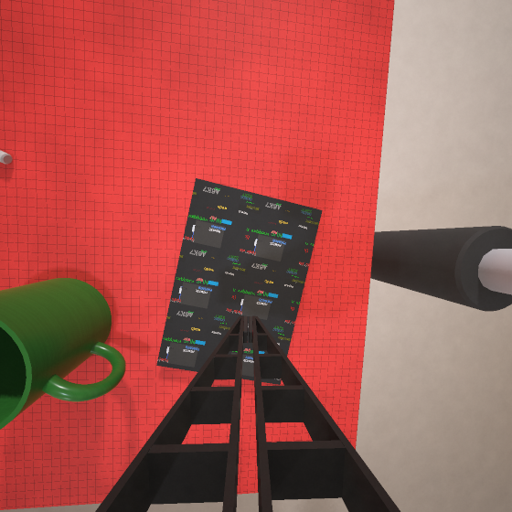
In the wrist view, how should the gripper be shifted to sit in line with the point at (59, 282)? Shift it 6.3 in to the left and 0.7 in up.
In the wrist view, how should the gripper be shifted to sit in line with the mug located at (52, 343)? Shift it 5.0 in to the left and 0.4 in down.
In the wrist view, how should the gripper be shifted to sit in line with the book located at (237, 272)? Shift it 0.4 in to the left and 0.9 in up.
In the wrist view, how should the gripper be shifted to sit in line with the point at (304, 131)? Shift it 2.2 in to the right and 6.3 in up.
